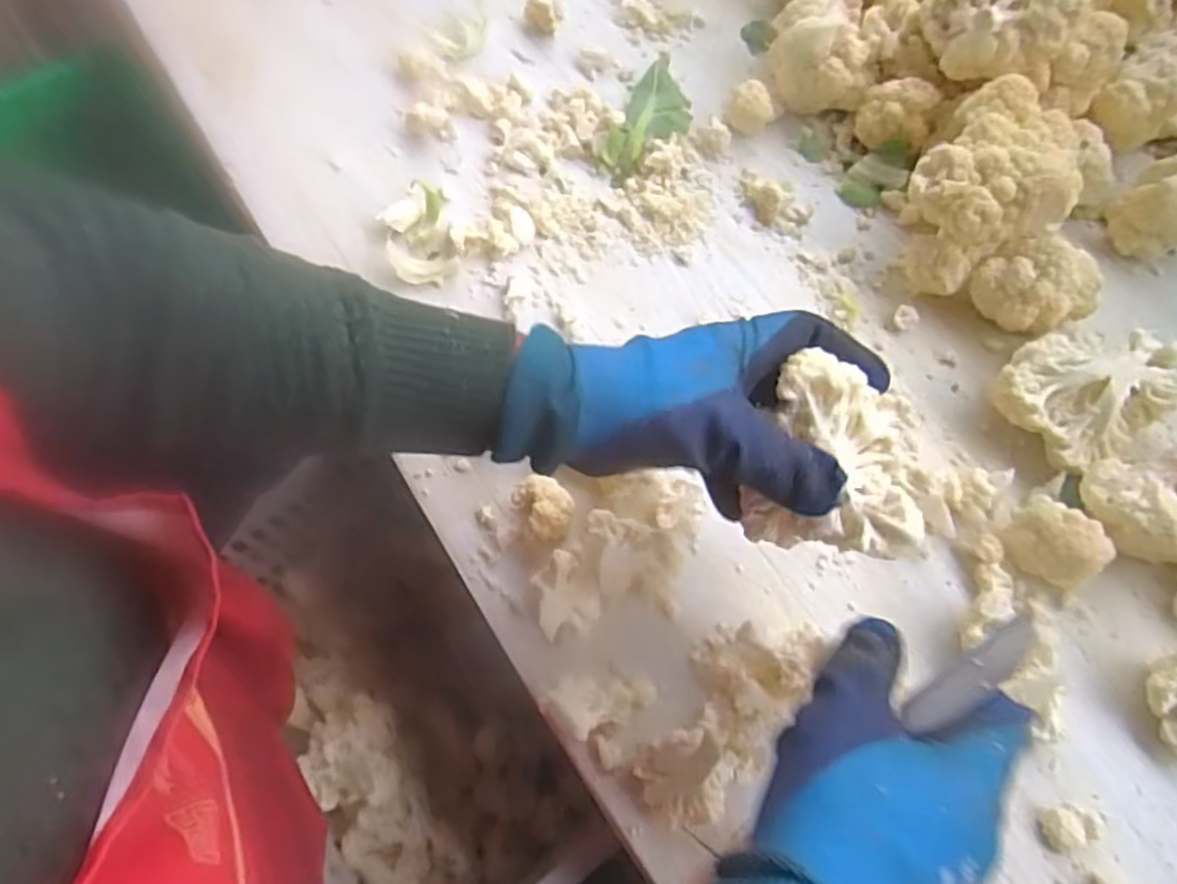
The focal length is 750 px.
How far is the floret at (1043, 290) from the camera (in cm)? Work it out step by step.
Edges: (967, 284), (1102, 283)
Real size ≈ 9.6 cm
Apparent size = √((1102 − 967)² + (284 − 283)²) = 135 px
Depth = focal length × real size ÷ apparent size = 750 × 9.6 ÷ 135 = 53.3 cm
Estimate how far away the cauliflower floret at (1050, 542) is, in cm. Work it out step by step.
Edges: (1012, 514), (1102, 570)
Real size ≈ 6.5 cm
Apparent size = √((1102 − 1012)² + (570 − 514)²) = 106 px
Depth = focal length × real size ÷ apparent size = 750 × 6.5 ÷ 106 = 46.0 cm
